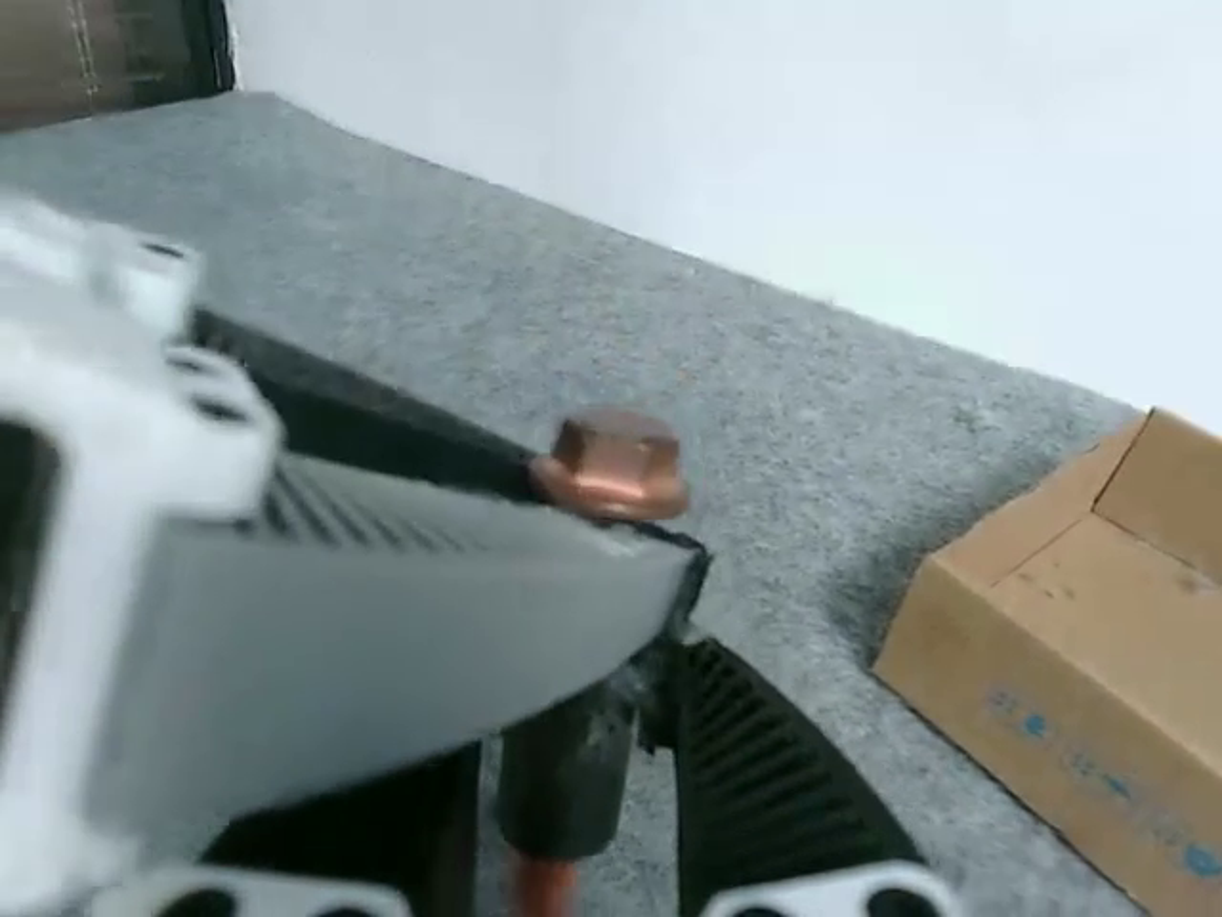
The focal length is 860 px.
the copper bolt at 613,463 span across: 0.02 meters
